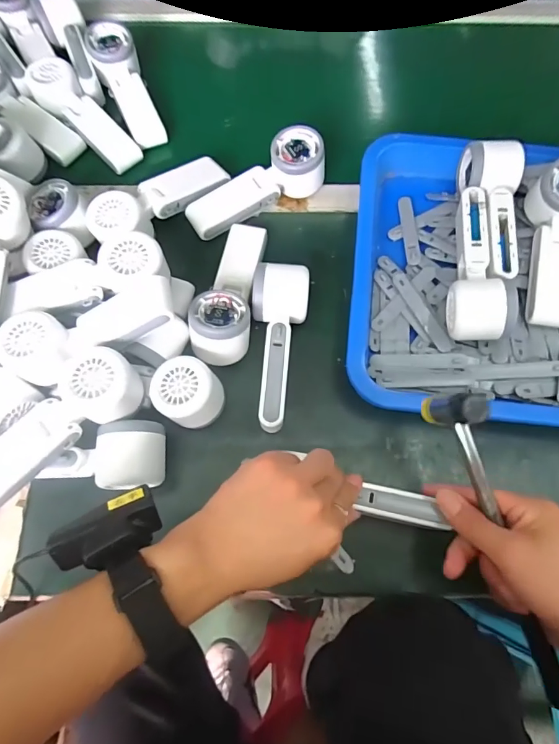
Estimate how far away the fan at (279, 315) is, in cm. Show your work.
Edge pixels: (283, 264), (270, 433)
True size ≈ 16.4 cm
Size in the image = √((283 - 270)² + (433 - 264)²) = 169 px
Focal length ≈ 430 px
Depth = focal length × true size / size in the image = 430 × 16.4 / 169 = 41.7 cm
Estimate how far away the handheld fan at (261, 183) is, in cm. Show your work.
Edge pixels: (200, 239), (323, 140)
True size ≈ 17.5 cm
Size in the image = √((323 - 200)² + (239 - 140)²) = 158 px
Depth = focal length × true size / size in the image = 430 × 17.5 / 158 = 47.6 cm
